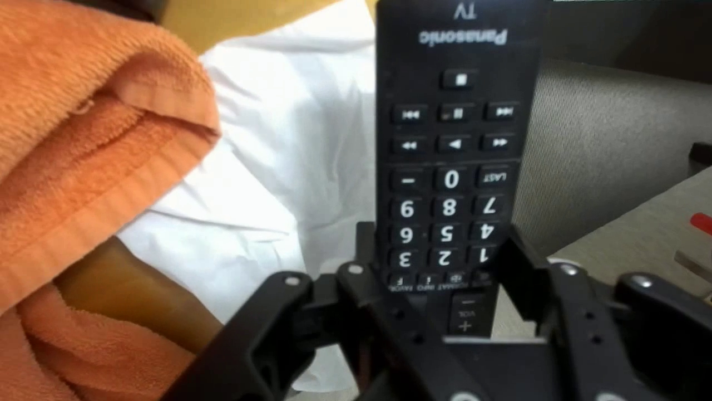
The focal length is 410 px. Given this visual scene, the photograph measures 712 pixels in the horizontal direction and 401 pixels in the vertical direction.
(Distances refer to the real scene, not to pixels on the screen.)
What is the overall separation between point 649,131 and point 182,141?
1.348m

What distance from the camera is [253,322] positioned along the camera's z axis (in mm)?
99

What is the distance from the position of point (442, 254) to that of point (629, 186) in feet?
4.372

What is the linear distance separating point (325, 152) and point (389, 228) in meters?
0.068

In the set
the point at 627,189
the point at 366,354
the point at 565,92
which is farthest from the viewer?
the point at 627,189

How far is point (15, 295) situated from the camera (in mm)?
143

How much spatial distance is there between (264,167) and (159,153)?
45 mm

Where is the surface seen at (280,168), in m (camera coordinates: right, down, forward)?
(-0.037, -0.016, 0.192)

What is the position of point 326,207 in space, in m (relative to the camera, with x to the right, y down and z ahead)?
(-0.016, 0.003, 0.207)

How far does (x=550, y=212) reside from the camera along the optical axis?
1.200 meters

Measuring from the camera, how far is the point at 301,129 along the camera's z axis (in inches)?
7.42

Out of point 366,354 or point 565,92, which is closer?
point 366,354

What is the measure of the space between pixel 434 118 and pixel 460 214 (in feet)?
0.118

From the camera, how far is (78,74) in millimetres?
120

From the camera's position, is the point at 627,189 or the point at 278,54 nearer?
the point at 278,54

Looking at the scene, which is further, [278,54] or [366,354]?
[278,54]

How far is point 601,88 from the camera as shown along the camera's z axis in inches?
42.21

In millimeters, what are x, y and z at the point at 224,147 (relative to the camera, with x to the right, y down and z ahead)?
(-59, -24, 180)

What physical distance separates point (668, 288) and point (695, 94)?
1.383 m

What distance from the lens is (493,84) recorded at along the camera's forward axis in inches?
4.82

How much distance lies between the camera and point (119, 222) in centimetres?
15.9

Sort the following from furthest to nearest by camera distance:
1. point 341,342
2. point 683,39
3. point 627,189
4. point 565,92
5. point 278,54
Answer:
point 627,189 → point 565,92 → point 683,39 → point 278,54 → point 341,342

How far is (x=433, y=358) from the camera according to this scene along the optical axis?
80 mm
